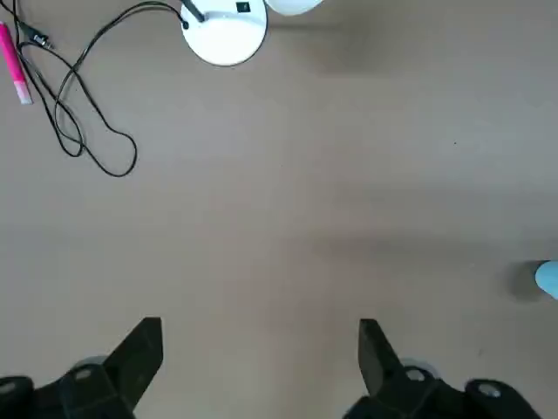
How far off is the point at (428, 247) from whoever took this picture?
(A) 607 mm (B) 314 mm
A
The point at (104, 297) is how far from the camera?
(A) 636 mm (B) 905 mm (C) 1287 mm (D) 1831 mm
A
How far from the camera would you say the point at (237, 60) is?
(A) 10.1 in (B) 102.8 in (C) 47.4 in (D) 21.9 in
D
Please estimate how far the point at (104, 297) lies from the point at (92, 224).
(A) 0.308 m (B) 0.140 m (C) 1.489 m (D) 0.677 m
B
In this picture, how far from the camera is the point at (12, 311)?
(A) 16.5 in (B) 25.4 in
B
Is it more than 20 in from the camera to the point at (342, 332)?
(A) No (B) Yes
B
